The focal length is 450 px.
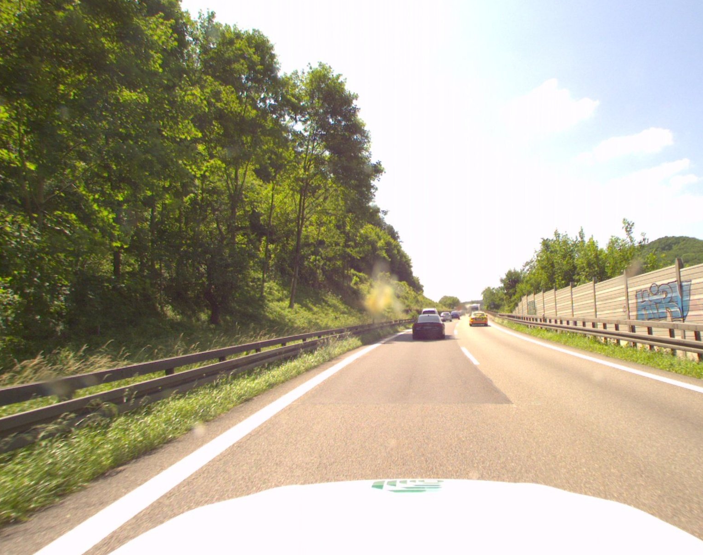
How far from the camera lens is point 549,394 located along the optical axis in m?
7.75

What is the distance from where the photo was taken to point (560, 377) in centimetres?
985

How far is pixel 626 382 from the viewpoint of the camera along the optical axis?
29.5 feet

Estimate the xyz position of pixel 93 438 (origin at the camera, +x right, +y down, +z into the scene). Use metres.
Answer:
(-2.59, 1.63, 4.77)

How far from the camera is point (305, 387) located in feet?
30.3

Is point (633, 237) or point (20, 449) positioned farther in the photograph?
point (633, 237)

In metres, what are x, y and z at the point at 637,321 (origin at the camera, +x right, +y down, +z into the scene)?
(9.75, 1.46, 14.09)

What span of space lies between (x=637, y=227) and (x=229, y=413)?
24478 mm

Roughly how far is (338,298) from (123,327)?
25740 millimetres

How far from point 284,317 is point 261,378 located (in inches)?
887

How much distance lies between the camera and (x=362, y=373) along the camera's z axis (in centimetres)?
1117

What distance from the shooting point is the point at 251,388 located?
8.59 metres

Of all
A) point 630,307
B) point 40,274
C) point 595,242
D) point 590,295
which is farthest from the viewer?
point 595,242

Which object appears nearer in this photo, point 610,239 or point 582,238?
point 610,239

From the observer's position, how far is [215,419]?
652cm

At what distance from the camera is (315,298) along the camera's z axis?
4144 centimetres

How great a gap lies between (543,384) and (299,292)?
3304 cm

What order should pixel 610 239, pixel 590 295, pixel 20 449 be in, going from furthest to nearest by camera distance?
pixel 610 239 > pixel 590 295 > pixel 20 449

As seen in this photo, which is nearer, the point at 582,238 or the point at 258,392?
the point at 258,392

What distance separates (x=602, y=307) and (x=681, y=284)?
284 inches

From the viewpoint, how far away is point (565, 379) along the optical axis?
9.51 metres

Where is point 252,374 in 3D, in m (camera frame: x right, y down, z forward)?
(-2.17, 2.15, 10.14)

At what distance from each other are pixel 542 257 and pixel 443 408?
105ft
